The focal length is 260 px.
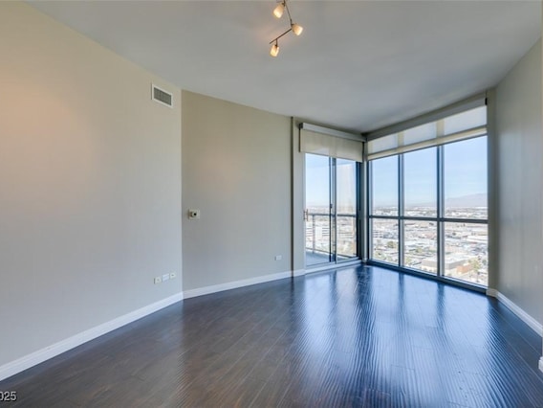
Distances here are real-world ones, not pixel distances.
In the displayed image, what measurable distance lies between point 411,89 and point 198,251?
12.8 feet

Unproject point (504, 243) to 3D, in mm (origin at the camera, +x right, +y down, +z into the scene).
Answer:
(3158, 539, 3569)

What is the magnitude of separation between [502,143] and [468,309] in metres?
2.27

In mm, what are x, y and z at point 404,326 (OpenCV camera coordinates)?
(1474, 1350, 2896)

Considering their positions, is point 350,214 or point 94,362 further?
point 350,214

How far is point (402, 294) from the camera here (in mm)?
3951

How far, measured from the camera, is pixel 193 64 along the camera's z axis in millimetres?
3048

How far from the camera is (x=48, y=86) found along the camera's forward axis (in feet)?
7.47

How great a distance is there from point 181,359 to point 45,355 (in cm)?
117

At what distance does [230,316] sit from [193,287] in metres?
0.97

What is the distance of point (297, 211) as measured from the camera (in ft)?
16.6

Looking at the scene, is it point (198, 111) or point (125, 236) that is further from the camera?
point (198, 111)

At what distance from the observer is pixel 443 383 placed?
1965 mm

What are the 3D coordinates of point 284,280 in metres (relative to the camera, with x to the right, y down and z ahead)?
(0.23, 1.39, 4.76)

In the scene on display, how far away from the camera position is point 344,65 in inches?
120

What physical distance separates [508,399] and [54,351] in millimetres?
3610

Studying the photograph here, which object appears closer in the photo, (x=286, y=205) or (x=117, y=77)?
(x=117, y=77)

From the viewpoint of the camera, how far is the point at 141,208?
3.17m

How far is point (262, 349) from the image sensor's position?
8.08 feet

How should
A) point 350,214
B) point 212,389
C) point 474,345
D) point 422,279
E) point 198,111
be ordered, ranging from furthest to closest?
1. point 350,214
2. point 422,279
3. point 198,111
4. point 474,345
5. point 212,389

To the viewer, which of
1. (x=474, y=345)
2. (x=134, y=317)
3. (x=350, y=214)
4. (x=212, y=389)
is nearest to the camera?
(x=212, y=389)

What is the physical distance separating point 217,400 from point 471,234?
4.40m

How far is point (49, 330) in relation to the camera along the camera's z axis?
2.28 meters
